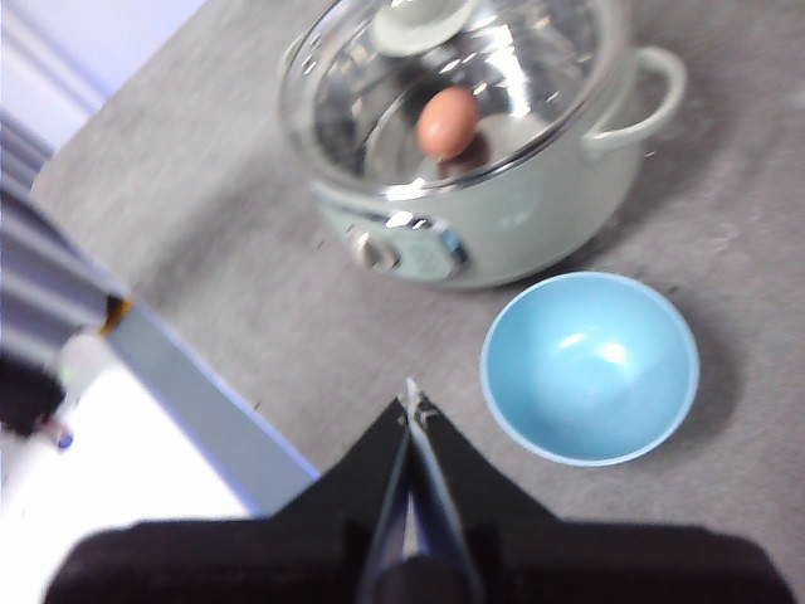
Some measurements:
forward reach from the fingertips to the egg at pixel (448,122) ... 13 in
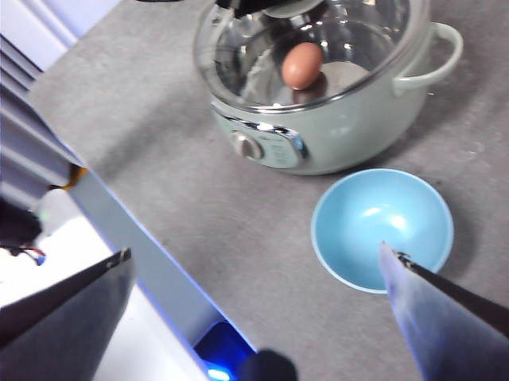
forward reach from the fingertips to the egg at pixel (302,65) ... 12 in
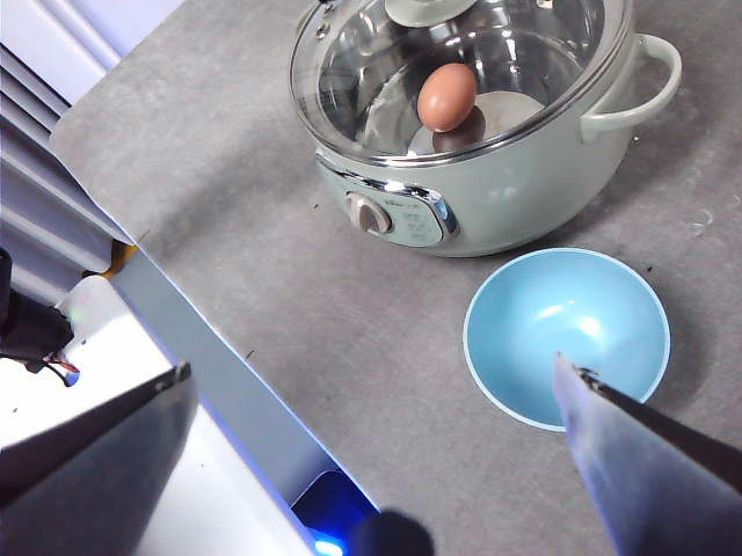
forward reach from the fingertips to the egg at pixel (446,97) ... 12 in
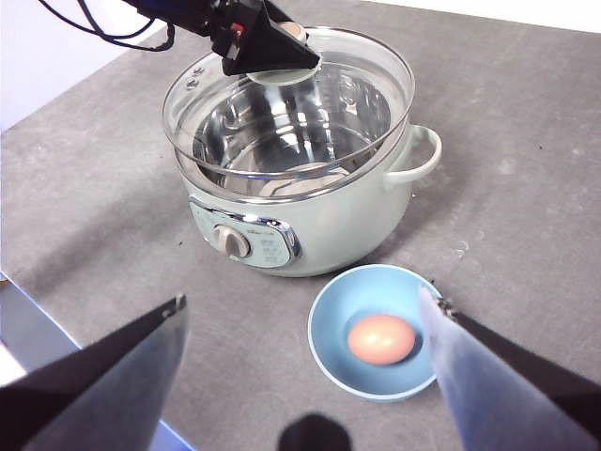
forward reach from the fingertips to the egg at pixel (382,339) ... 7 in
